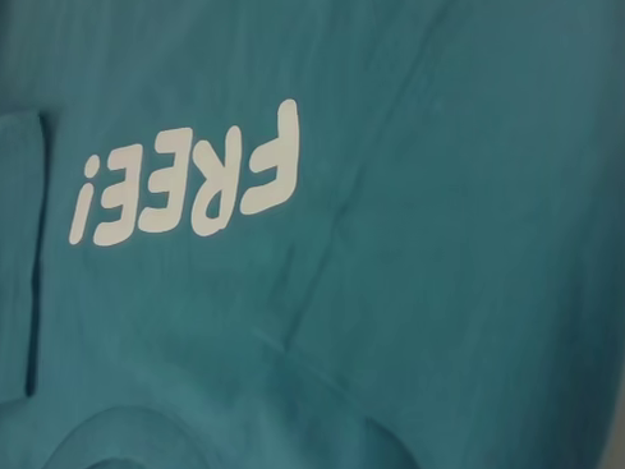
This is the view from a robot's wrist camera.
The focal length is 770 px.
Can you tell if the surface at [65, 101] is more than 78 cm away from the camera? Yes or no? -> No.
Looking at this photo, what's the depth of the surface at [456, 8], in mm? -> 286 mm.
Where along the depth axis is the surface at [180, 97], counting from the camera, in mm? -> 398 mm.
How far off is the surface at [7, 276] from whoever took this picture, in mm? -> 466 mm.
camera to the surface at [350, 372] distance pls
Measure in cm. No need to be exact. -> 27 cm.
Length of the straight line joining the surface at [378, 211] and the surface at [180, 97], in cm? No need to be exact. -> 16 cm.
